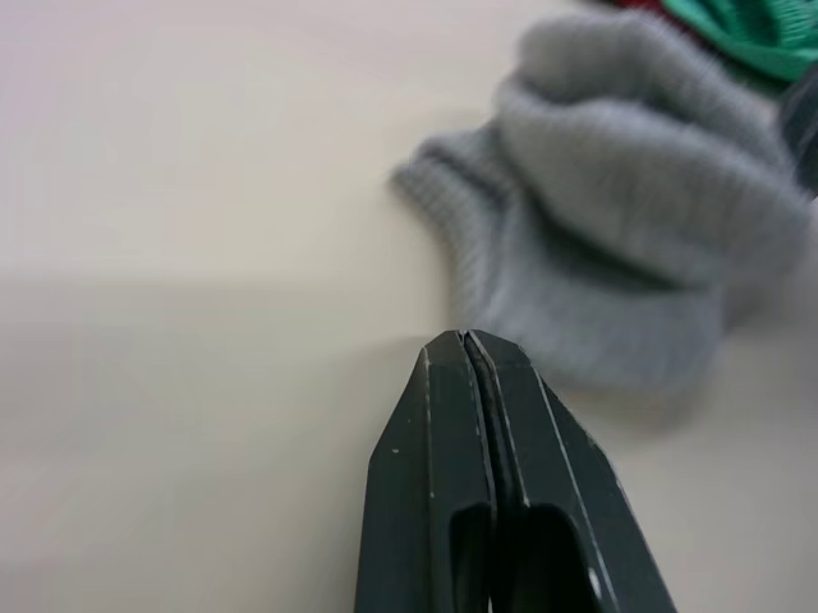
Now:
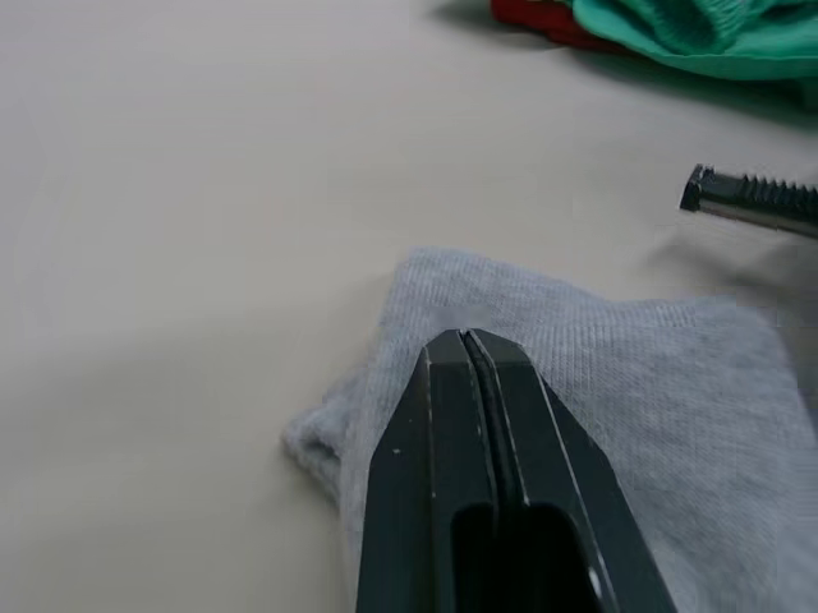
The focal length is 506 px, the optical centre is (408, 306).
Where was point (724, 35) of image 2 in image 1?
[788, 39]
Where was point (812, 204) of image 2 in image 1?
out of view
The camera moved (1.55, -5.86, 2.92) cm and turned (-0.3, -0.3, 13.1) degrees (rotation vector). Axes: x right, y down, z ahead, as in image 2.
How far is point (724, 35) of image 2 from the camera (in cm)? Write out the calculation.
In image 1: (788, 39)
Lens distortion: small
Corrected for the turn = (788, 39) rotated by (0.3, 0.3, -13.1) degrees = (722, -45)
Parallax in y = -45 - 35 = -80 px
Pixels from centre = -45 - 306 = -351 px
Depth = (focal length * move down - pixels from centre * move ahead) / parallax = (506 * (-5.86) - (-351) * 2.92) / (-80) = (-2965.16 - (-1024.92)) / (-80) = -1940.24 / (-80) = 24.3 cm
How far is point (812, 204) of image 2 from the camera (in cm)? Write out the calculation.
In image 1: out of view, so can't triangulate
Estimated depth: about 12.7 cm
